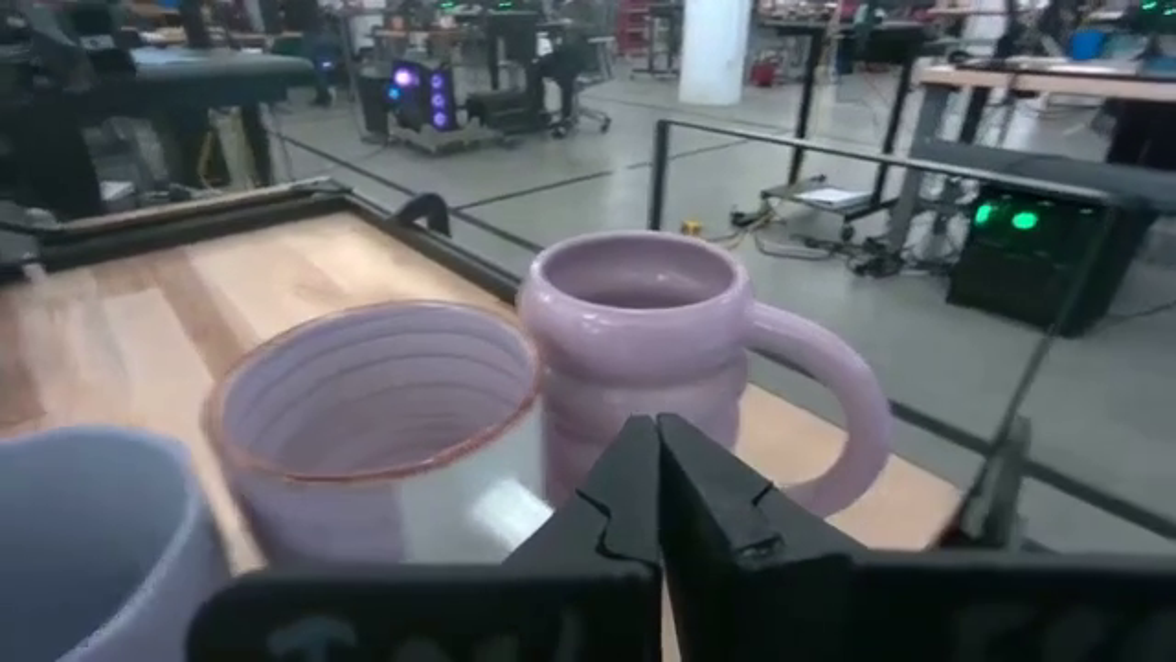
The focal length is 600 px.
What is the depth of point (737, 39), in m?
5.136
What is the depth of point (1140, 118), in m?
2.199
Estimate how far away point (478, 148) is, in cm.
475.6
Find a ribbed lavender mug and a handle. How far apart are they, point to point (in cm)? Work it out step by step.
Ribbed lavender mug: pixel (373, 412), depth ≈ 20.2 cm
Handle: pixel (791, 337), depth ≈ 18.3 cm
Difference in the image plane ≈ 13.8 cm
Depth difference = 20.2 - 18.3 = 1.9 cm
Distance = √(difference in the image plane² + depth difference²) = √(13.8² + 1.9²) = 13.9 cm
